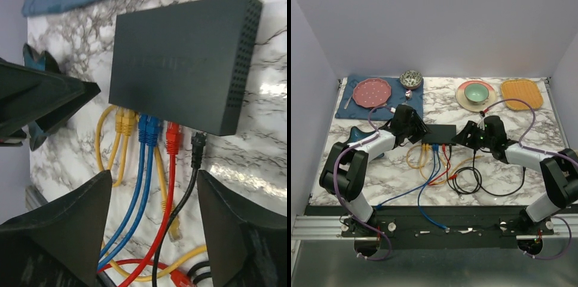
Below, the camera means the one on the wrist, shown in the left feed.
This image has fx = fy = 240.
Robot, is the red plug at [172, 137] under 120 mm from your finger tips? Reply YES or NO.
YES
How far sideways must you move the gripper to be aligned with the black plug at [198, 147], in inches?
Right 1.5 in
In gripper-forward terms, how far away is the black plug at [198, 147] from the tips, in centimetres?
4.8 cm
